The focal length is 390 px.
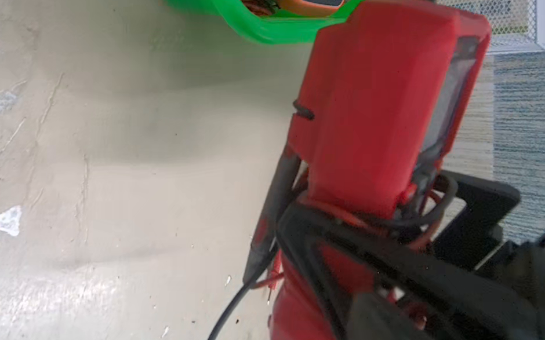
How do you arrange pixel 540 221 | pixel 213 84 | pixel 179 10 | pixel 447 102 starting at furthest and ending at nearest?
pixel 540 221, pixel 213 84, pixel 179 10, pixel 447 102

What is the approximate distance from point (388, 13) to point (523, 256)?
0.104 metres

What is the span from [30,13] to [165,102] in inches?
4.95

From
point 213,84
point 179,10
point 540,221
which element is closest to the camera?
point 179,10

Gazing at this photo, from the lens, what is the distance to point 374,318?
0.105 m

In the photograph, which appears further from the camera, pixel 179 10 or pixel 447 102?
pixel 179 10

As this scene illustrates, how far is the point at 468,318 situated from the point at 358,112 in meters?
0.074

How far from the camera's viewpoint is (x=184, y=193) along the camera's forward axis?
0.337 m

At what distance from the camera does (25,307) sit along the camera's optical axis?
23.4 cm

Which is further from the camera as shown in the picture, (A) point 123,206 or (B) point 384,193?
(A) point 123,206

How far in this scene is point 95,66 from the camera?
252 mm

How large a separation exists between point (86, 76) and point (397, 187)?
20.0 centimetres

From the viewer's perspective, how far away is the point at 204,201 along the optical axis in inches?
14.12

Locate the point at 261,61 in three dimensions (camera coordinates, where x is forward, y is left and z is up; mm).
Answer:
(410, 13, 107)

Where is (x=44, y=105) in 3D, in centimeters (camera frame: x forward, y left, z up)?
(22.4, 14.7, 3.7)

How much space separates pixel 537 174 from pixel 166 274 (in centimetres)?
67.2

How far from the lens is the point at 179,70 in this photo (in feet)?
1.040

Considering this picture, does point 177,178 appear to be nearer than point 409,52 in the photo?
No

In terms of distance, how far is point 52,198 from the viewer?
0.238 m

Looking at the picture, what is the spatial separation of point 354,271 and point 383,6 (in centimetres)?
10.1

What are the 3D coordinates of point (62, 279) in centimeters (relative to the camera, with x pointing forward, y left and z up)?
(25.3, 14.1, -7.0)

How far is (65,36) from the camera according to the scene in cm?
23.0

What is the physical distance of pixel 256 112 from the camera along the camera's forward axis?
410 mm
